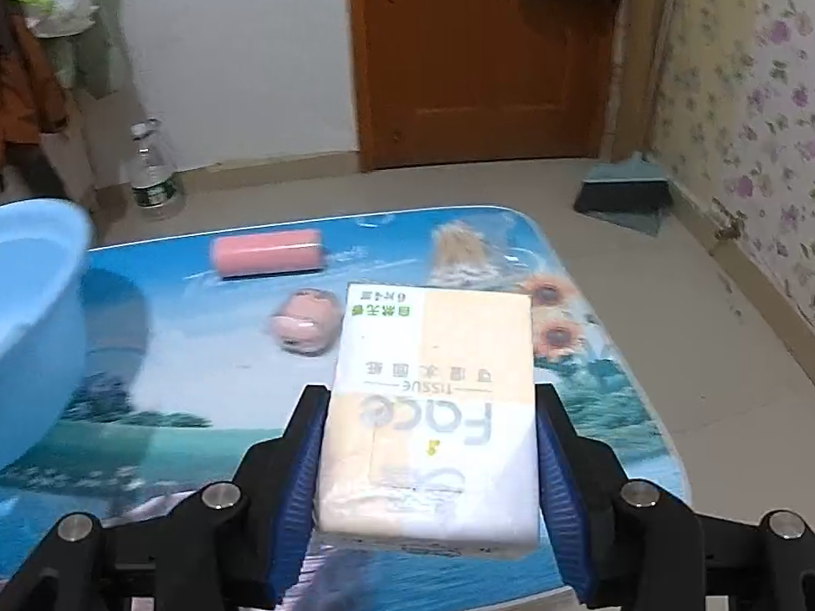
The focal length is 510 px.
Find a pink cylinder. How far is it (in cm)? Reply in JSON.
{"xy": [268, 254], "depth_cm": 38.9}
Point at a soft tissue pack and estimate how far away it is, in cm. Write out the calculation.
Position in the image: (435, 417)
Edges: (334, 412), (535, 426)
Size in pixels = sqrt((535 - 334)^2 + (426 - 412)^2) = 201 px
Actual size: about 4.3 cm
Distance = focal length * actual size / size in pixels = 510 * 4.3 / 201 = 10.9 cm
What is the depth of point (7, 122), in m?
0.831
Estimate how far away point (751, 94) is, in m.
1.085
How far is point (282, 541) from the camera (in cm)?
7.2
